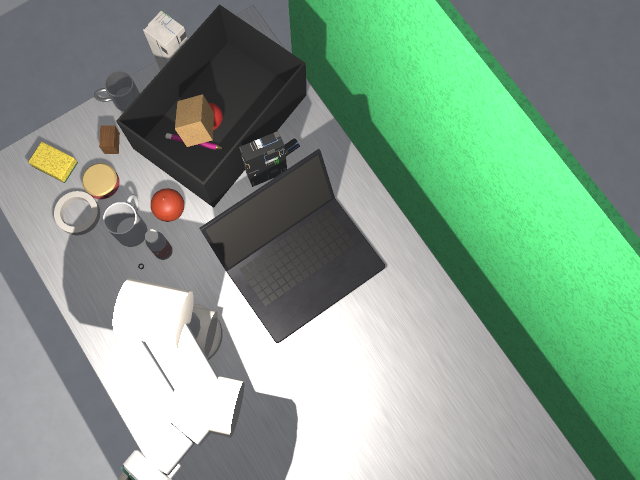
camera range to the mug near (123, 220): 186 cm.
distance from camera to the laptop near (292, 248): 184 cm.
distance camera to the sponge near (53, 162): 187 cm.
